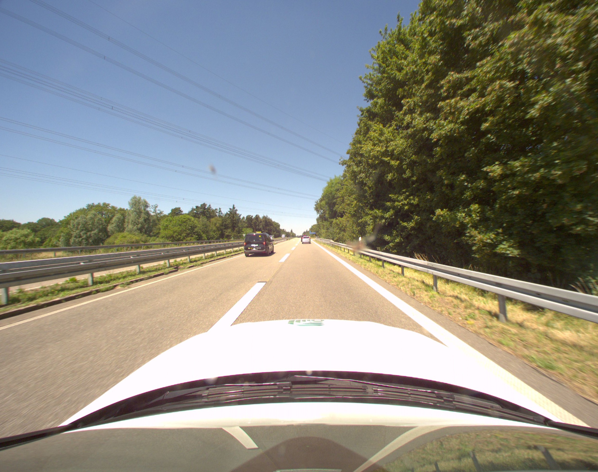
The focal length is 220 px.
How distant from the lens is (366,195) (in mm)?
14335

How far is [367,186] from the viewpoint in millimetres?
14169

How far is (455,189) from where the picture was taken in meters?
7.26

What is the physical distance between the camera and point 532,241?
18.9ft

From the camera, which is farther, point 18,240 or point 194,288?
point 18,240

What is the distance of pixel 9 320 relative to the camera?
434cm

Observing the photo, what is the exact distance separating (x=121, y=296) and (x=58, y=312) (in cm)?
124

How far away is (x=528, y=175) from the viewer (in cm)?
472

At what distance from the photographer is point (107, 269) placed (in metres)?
7.43

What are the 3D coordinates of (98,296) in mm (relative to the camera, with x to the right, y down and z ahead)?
(-5608, 1659, 6130)

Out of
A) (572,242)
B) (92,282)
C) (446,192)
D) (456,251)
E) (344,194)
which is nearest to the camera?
(572,242)

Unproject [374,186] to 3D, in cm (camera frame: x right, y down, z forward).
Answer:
(430, -286, 1346)

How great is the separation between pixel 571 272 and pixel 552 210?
1.65 metres

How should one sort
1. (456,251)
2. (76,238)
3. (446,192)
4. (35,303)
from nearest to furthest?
(35,303)
(456,251)
(446,192)
(76,238)

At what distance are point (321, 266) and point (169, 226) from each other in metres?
82.4

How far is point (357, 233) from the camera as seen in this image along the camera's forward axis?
19.8 meters

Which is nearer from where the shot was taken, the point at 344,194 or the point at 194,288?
the point at 194,288

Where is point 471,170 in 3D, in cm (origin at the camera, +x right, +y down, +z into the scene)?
(566, -214, 752)

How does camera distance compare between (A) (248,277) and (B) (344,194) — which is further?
(B) (344,194)

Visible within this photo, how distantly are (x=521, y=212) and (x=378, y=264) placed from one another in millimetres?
5883

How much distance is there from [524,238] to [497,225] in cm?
60

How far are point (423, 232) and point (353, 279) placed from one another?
4.61m

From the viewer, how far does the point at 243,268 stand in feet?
36.8
